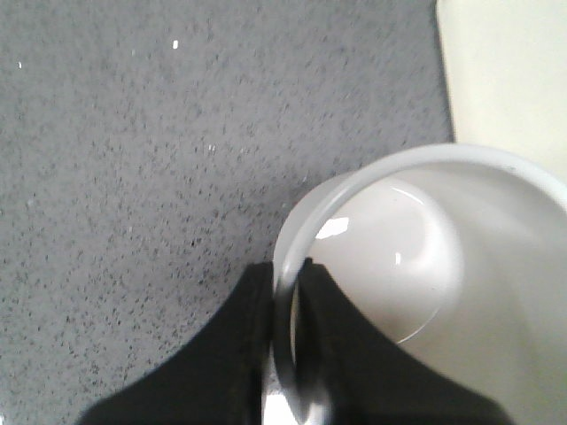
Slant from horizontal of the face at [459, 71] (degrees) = 4
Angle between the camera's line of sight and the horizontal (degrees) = 77
